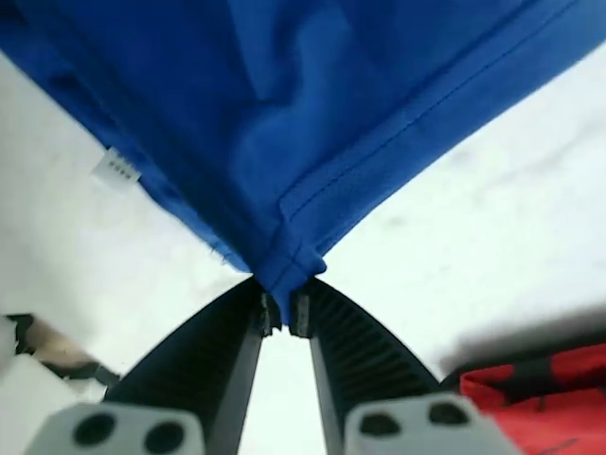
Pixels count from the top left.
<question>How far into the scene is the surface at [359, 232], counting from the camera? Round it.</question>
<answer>About 0.17m</answer>
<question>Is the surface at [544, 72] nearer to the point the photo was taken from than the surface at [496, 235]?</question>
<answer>Yes</answer>
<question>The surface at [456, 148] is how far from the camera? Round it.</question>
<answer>About 0.16m</answer>
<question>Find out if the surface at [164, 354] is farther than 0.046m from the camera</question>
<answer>Yes</answer>
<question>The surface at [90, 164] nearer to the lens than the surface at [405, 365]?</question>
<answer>No</answer>
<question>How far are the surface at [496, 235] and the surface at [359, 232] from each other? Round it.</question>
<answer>About 0.05m</answer>
